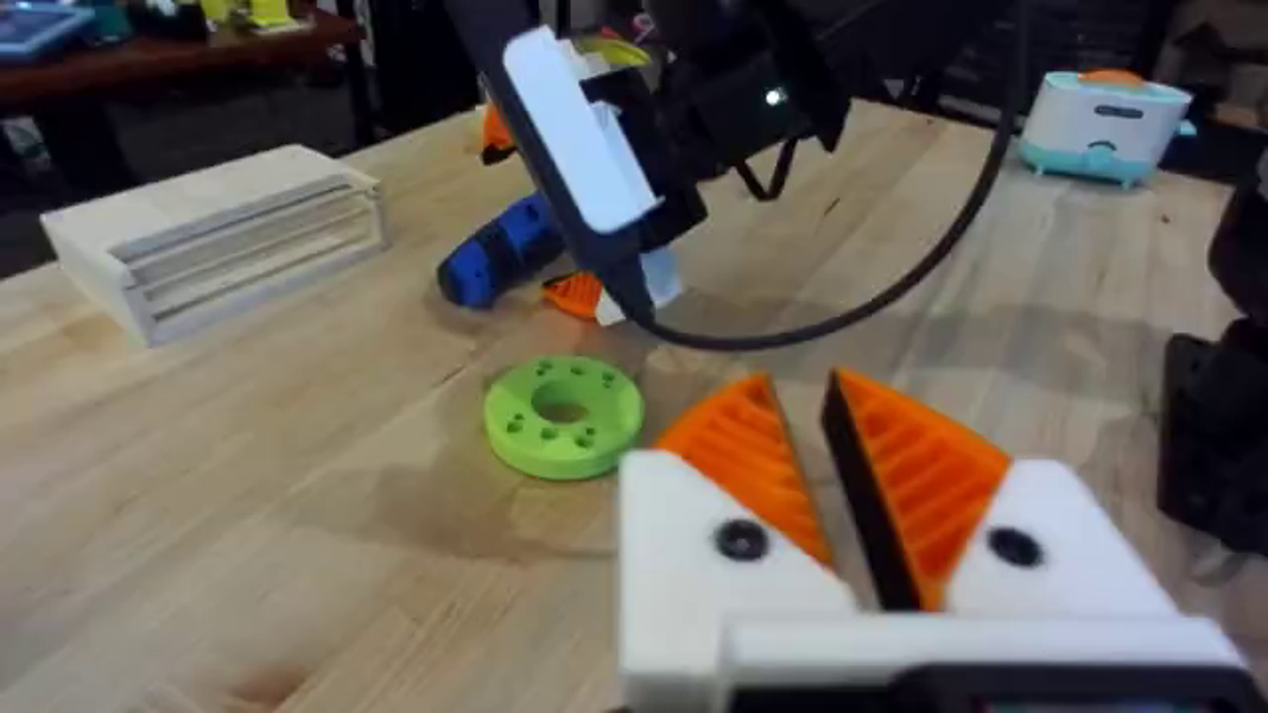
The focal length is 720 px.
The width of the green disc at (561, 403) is 0.085 m.
